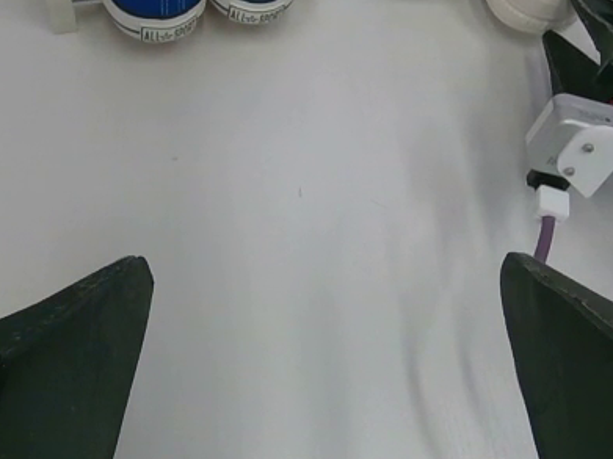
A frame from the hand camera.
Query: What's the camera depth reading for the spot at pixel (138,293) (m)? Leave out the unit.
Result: 0.143
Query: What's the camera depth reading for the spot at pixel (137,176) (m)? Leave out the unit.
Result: 0.402
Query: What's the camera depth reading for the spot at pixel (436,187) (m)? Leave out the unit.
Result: 0.429
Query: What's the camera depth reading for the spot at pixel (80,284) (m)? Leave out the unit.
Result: 0.124
